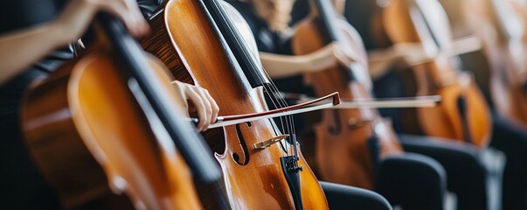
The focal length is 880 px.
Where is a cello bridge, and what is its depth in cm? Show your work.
Pixel: (269, 142)
Opposite edges: (253, 148), (288, 135)
Size in pixels = sqrt((288 - 253)^2 + (148 - 135)^2) = 37 px
True size ≈ 8.0 cm
Depth = focal length * true size / size in pixels = 880 * 8.0 / 37 = 190.3 cm
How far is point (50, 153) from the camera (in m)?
1.443
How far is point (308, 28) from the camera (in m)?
2.524
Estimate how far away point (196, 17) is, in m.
1.912
